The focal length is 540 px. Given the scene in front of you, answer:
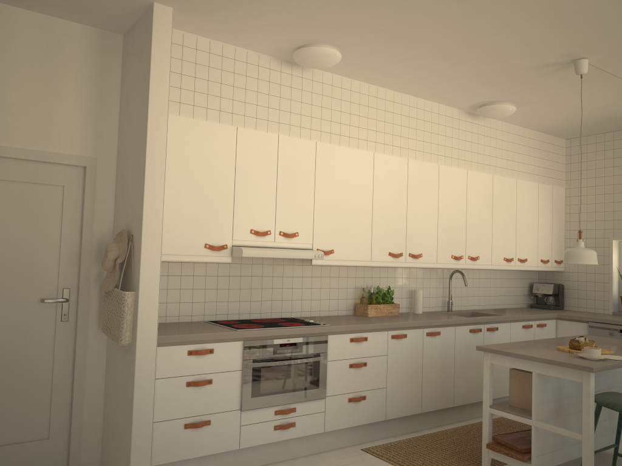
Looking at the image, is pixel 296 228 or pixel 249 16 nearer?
pixel 249 16

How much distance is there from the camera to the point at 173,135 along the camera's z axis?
11.5 ft

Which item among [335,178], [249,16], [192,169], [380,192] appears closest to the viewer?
[249,16]

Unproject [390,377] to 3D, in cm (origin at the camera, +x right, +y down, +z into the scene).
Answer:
(63, 118, 427)

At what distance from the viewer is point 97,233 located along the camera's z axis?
3.55m

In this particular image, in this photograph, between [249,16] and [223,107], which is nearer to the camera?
[249,16]

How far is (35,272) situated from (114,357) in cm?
72

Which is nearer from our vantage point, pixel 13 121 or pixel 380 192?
pixel 13 121

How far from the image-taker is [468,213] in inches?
205

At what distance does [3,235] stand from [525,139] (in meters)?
4.99

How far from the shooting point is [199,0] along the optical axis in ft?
10.3

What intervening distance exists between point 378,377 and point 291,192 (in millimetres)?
1589

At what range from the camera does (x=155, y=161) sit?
3163 mm

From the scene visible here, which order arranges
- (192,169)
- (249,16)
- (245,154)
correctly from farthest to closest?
(245,154)
(192,169)
(249,16)

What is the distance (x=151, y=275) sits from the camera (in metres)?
3.13

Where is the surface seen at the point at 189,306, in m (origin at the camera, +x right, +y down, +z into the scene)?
(-0.88, 0.56, 3.90)

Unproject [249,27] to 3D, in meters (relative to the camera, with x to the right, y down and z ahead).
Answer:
(-0.40, -1.31, 3.49)

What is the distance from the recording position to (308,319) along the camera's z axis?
429 centimetres

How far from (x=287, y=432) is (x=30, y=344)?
175 centimetres

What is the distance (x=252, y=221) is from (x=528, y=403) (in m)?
2.21

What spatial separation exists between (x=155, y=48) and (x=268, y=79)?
0.98m

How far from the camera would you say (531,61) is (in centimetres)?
390

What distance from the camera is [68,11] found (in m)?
3.34
